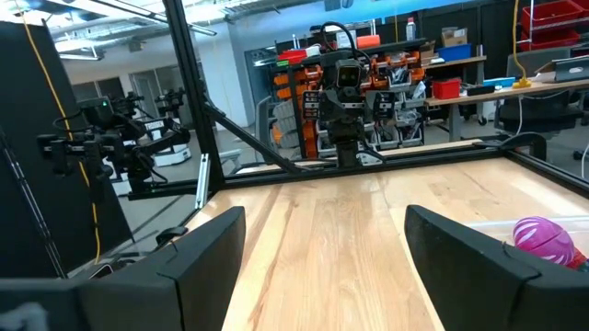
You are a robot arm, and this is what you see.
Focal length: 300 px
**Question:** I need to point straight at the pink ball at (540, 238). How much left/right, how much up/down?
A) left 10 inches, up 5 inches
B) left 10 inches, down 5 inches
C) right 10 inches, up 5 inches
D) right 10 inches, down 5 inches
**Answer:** D

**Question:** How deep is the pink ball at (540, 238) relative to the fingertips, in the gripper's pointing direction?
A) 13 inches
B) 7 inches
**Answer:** B

